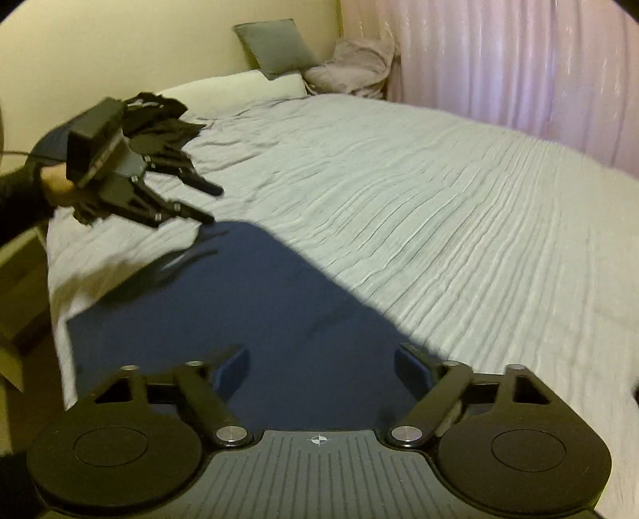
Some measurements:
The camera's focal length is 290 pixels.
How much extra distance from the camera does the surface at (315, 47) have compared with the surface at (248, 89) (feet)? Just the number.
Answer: 0.8
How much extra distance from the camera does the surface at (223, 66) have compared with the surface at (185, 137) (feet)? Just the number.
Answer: 1.4
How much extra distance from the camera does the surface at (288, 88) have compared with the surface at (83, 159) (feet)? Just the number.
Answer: 4.1
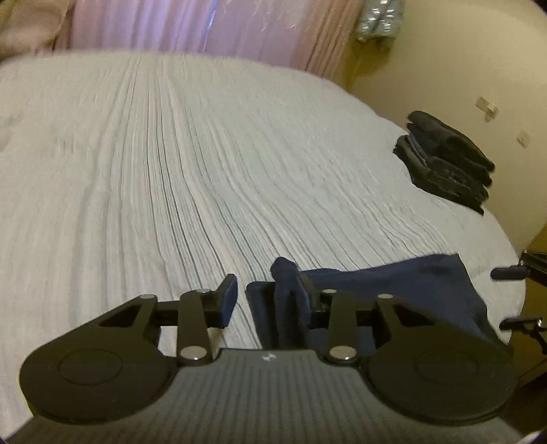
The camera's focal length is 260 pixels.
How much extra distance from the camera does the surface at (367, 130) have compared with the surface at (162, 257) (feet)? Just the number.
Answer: 1.7
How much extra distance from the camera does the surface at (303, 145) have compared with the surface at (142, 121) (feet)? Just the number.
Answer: 0.4
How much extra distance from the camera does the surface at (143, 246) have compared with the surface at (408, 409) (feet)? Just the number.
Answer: 0.6
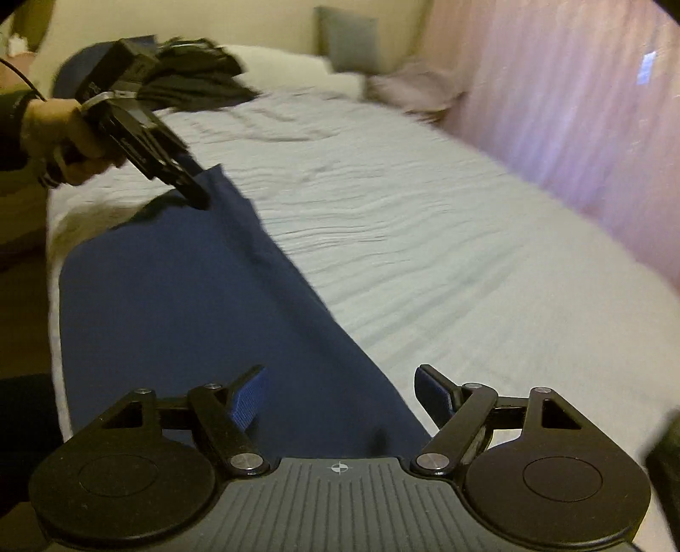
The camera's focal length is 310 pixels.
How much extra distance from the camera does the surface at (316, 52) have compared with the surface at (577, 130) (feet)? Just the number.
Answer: 0.8
